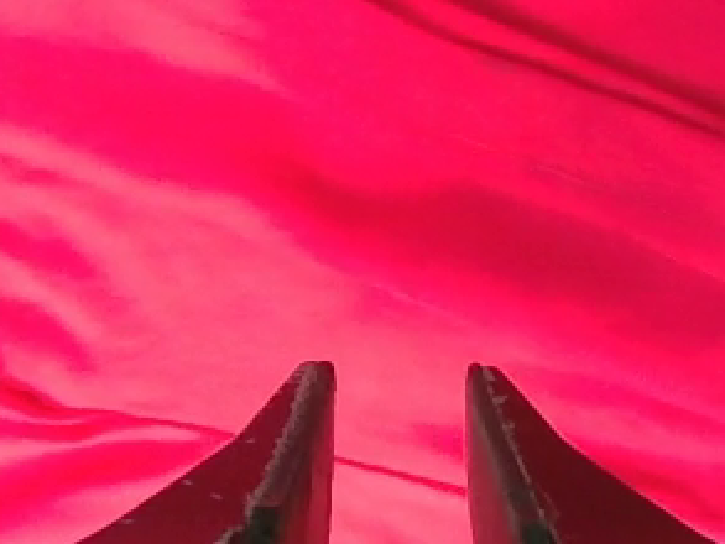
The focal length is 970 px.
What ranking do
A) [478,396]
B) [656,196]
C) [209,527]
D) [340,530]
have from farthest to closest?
1. [340,530]
2. [656,196]
3. [478,396]
4. [209,527]

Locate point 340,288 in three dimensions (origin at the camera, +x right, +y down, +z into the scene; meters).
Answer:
(-0.004, 0.003, 0.194)

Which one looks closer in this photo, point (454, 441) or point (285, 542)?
point (285, 542)

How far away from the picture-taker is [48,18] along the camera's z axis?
0.180 meters

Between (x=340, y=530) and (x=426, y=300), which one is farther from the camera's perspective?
(x=340, y=530)

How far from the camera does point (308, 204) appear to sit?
18.0cm

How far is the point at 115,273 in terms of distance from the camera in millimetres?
210

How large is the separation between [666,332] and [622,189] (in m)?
0.030

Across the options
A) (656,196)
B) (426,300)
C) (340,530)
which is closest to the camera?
(656,196)

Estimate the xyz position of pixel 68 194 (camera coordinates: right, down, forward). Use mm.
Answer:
(-61, -16, 204)

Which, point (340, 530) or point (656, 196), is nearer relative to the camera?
point (656, 196)

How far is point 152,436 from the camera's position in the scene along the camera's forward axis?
0.229 m

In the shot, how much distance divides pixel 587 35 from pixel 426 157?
1.37 inches

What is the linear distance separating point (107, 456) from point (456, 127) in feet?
0.410

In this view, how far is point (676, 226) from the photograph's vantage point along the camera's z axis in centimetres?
16.3

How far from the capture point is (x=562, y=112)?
0.522ft

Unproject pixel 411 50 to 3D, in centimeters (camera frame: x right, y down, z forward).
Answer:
(0.8, -3.7, 16.3)

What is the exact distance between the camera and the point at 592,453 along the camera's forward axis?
0.193 m

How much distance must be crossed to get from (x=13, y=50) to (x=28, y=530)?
0.440ft

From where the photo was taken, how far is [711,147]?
155 millimetres

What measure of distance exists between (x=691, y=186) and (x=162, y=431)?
133 millimetres

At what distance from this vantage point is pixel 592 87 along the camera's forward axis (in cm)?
15.6

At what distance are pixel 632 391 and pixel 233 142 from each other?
88 millimetres
